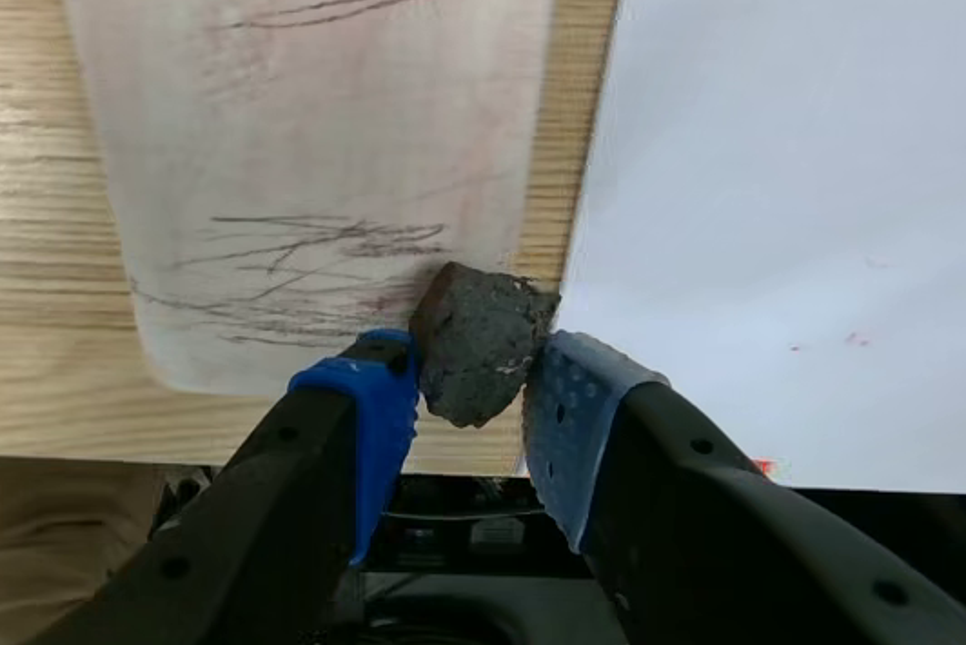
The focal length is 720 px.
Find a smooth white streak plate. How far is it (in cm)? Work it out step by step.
Position in the image: (295, 142)
Edges: (102, 149), (531, 149)
Apparent size = 531 − 102 = 429 px
Physical size ≈ 6.0 cm
Distance = focal length × physical size ÷ apparent size = 720 × 6.0 ÷ 429 = 10.1 cm
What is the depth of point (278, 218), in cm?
10.5
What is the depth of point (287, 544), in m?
0.087
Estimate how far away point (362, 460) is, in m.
0.115
